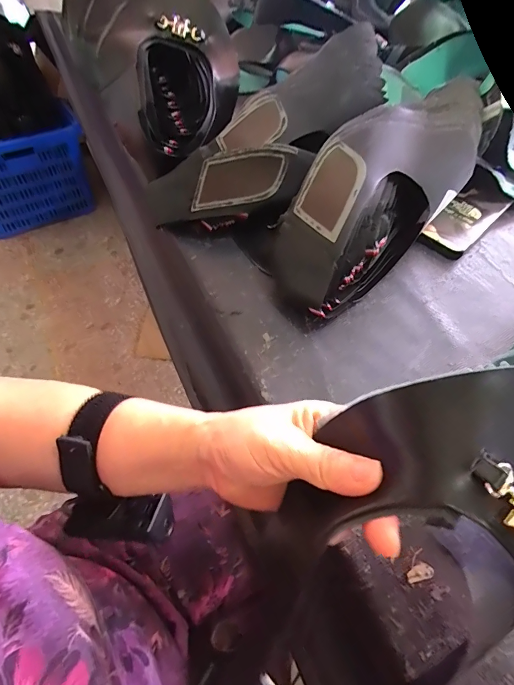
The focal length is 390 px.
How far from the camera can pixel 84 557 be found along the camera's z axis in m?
0.310

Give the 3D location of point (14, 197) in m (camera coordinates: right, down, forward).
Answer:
(-0.883, -0.526, 1.416)

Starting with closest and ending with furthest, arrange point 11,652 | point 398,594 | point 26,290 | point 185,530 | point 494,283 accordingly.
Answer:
point 11,652, point 398,594, point 185,530, point 494,283, point 26,290

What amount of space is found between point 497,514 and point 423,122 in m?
0.382

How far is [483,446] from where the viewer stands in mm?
166

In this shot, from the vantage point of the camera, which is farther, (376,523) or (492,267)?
(492,267)

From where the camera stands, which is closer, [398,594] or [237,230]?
[398,594]

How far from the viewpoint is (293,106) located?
0.423m

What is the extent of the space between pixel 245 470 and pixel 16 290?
1526 mm

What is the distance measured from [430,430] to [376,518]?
45 millimetres

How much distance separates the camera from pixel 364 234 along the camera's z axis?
34.6cm

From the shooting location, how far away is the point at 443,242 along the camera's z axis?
431 mm

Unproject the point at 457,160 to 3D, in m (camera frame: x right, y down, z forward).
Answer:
(0.199, -0.181, 0.387)

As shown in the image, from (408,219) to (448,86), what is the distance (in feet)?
0.563

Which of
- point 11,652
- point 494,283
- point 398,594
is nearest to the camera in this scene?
point 11,652

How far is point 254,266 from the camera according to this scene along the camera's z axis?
400mm

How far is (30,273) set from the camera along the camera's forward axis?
1.433 meters

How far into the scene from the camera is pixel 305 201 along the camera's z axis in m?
0.353

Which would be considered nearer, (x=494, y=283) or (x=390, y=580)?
(x=390, y=580)

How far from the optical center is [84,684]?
159 mm

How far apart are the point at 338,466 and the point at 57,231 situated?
164.2cm

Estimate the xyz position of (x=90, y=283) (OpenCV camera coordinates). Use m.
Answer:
(-0.602, -0.212, 1.406)

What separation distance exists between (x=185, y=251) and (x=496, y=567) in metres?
0.360
